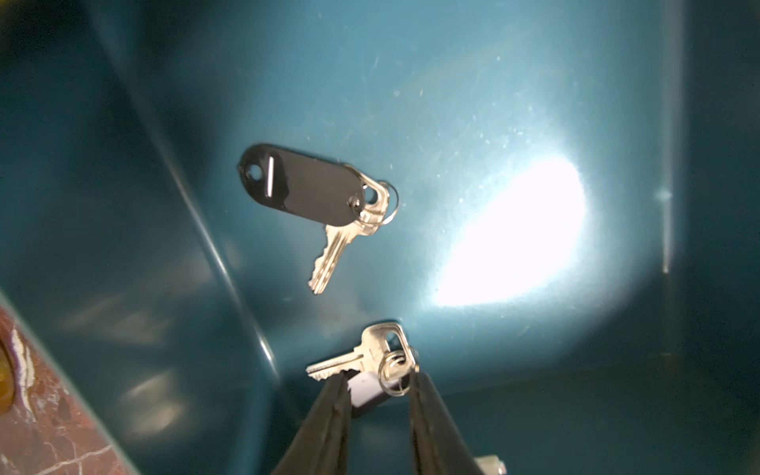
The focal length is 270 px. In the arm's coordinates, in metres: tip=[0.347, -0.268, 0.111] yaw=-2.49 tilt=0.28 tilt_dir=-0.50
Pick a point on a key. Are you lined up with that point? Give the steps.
Key: at (368, 221)
Spot straight below the gripper: (385, 343)
Offset right in the image ≈ -0.006 m
Offset up in the image ≈ 0.053 m
Image right, in the arm's axes = (cos(yaw), sin(yaw)) = (cos(-2.49), sin(-2.49)) = (-0.795, -0.606)
Image up, in the arm's axes = (-sin(yaw), cos(yaw)) = (0.606, -0.795)
Move = offset right × image right + offset up × image up = -0.006 × (-0.795, -0.606) + 0.053 × (0.606, -0.795) = (0.037, -0.038) m
Target = tip + move = (0.347, -0.268) + (0.037, -0.038) = (0.384, -0.306) m
Length of the move = √(0.037² + (-0.038)²) = 0.053 m
Lined up (within 0.02 m)? 0.053 ≥ 0.02, so no
